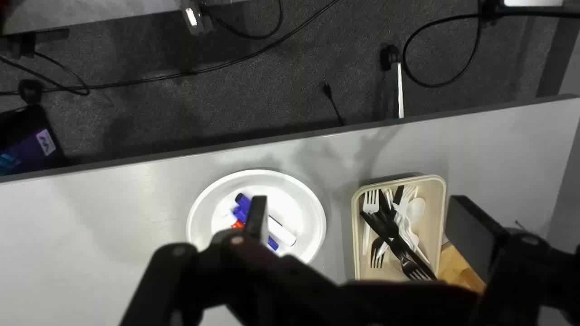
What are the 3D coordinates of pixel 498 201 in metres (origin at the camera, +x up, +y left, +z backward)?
(-0.068, -0.377, -0.606)

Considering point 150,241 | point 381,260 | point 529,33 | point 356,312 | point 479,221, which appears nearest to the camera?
point 356,312

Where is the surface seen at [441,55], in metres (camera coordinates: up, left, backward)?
(0.401, -0.548, -1.217)

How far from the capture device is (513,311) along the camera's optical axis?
0.247 feet

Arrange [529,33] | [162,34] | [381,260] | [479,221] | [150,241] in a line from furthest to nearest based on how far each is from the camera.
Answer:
[529,33]
[162,34]
[381,260]
[150,241]
[479,221]

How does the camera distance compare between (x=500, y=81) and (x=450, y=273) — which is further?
(x=500, y=81)

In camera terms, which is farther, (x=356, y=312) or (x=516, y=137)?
(x=516, y=137)

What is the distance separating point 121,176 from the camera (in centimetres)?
49.9

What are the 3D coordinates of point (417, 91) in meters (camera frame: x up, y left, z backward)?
(0.278, -0.478, -1.262)

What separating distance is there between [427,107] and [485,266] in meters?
1.279

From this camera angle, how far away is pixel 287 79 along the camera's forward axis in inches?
47.01

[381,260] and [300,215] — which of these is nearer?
[300,215]

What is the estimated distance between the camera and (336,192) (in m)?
0.556

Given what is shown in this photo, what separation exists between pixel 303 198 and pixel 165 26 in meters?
0.863

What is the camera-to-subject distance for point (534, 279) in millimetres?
88

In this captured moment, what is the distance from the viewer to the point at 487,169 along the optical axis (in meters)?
0.573

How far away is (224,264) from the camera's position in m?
0.111

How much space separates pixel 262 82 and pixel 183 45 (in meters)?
0.288

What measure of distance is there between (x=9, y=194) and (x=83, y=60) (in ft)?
2.528

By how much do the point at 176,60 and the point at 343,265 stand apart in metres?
0.887

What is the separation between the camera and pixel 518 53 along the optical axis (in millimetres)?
1250

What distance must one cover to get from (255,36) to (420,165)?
793 mm

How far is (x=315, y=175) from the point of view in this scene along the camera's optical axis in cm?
53.8
